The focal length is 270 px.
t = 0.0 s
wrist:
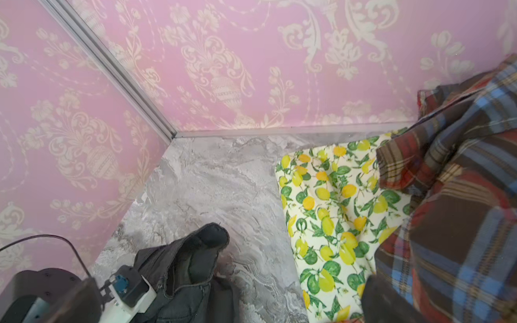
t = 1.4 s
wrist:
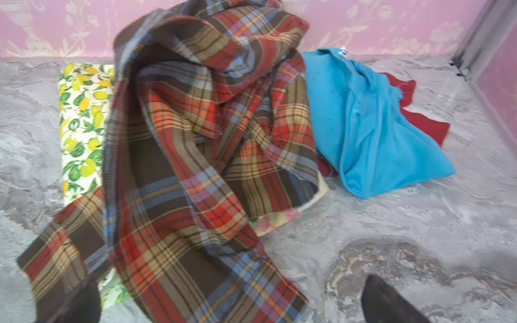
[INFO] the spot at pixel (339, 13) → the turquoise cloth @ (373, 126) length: 10in
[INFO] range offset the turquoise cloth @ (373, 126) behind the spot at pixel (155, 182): 3in
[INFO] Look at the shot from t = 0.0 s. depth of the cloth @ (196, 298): 16in
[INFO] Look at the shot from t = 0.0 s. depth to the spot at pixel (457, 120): 12in
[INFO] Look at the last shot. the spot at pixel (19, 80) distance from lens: 19in
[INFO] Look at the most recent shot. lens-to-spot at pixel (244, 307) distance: 10in
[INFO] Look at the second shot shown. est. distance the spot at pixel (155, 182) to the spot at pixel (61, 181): 8in
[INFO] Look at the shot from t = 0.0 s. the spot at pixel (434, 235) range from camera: 8in
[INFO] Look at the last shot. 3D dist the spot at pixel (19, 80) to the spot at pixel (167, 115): 20in
